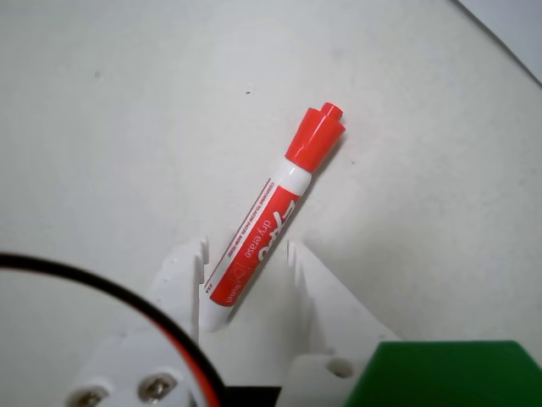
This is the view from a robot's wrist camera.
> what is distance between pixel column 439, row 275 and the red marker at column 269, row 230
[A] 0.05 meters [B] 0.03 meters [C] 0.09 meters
C
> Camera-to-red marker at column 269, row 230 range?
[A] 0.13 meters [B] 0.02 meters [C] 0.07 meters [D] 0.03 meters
A
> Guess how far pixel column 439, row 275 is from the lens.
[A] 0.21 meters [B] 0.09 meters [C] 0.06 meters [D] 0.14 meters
D
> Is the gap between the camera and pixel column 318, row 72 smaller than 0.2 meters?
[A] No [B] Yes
B
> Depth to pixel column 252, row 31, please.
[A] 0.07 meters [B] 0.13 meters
B
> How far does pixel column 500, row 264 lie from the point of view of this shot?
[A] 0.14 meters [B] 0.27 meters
A
